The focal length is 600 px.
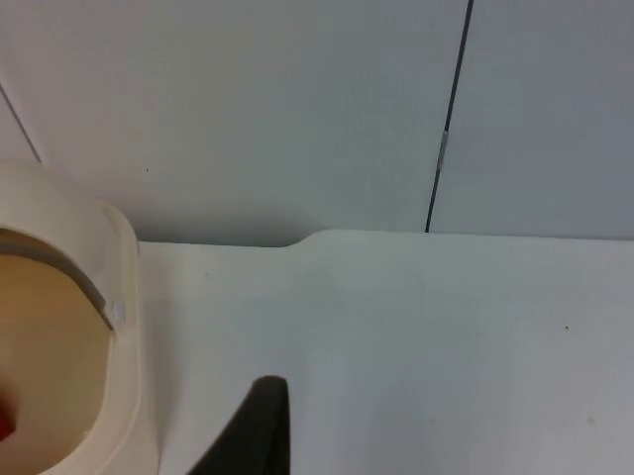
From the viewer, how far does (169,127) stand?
572mm

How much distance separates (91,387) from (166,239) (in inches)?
8.42

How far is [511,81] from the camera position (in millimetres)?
500

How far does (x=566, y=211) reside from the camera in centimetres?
62.8

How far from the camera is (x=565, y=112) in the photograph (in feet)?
1.712

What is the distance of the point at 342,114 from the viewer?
542mm

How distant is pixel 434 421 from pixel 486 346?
0.096 m

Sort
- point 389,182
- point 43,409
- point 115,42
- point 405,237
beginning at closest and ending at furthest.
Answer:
point 115,42, point 43,409, point 389,182, point 405,237

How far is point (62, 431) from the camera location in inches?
21.09

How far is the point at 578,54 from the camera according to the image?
475mm

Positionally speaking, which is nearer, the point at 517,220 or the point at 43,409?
the point at 43,409

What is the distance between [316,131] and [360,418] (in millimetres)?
265

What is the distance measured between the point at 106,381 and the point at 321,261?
289 mm

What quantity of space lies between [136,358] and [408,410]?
24.8 cm

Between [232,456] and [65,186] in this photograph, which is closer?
[232,456]

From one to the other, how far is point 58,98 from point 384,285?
0.360 meters

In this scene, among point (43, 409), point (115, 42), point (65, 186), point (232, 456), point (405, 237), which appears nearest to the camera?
point (232, 456)

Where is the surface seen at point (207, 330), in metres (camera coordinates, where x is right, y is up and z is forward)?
(-0.109, -0.075, 0.604)

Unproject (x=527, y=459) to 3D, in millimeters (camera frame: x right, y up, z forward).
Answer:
(177, -172, 511)

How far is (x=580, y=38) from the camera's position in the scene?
462 millimetres

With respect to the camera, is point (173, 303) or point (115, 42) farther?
point (173, 303)

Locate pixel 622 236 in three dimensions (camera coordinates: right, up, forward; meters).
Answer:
(0.329, 0.020, 0.655)

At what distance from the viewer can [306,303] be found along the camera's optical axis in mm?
620
